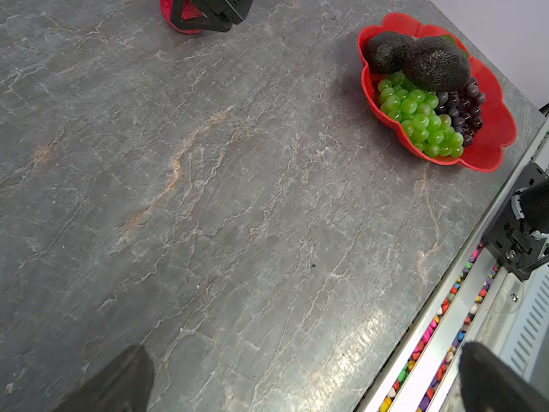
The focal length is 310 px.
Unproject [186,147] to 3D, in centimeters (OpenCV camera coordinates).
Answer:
(-9.1, -5.8, 33.0)

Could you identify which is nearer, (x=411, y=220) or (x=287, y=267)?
(x=287, y=267)

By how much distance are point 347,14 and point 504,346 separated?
486 millimetres

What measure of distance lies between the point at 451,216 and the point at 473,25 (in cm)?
43.0

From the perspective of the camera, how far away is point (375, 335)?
30.7 centimetres

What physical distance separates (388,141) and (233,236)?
24.2cm

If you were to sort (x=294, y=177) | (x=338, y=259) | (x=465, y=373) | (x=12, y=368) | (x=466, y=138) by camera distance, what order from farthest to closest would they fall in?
(x=466, y=138) > (x=294, y=177) > (x=338, y=259) > (x=12, y=368) > (x=465, y=373)

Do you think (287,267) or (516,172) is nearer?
(287,267)

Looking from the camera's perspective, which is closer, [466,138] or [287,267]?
[287,267]

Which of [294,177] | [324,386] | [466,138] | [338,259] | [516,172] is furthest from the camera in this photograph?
[516,172]

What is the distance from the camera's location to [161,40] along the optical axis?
1.224 ft

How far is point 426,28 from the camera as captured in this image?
44.7 cm

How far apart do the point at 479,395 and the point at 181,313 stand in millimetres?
236

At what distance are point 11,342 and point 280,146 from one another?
0.902ft

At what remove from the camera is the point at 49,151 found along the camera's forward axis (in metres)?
0.296

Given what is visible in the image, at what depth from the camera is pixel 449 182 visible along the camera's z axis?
0.407m

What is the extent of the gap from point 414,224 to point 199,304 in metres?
0.255

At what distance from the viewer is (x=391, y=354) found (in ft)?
1.041

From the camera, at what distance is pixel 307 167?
0.357m

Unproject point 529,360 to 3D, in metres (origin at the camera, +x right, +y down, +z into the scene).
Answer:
(0.288, 0.162, 0.340)

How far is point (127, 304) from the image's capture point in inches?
10.53

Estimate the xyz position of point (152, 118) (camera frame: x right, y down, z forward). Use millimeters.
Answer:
(-126, -87, 332)

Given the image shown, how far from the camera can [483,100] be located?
0.410 m
